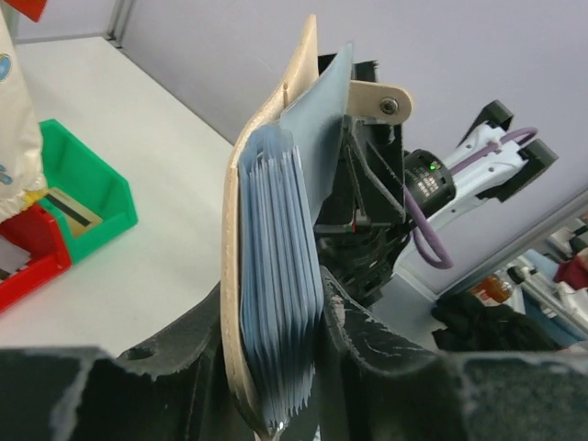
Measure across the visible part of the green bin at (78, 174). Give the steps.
Actual size: about 18.6 cm
Edges: (44, 121), (109, 240)
Size in the image = sqrt((109 - 44)^2 + (240 - 121)^2) = 136 px
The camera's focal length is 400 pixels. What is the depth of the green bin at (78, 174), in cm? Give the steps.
Depth = focal length * actual size / size in the image = 400 * 18.6 / 136 = 54.7 cm
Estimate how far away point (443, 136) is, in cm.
79.9
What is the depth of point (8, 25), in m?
0.505
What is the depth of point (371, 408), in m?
0.053
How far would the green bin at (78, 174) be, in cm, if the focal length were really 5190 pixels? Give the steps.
Depth = focal length * actual size / size in the image = 5190 * 18.6 / 136 = 709.8 cm
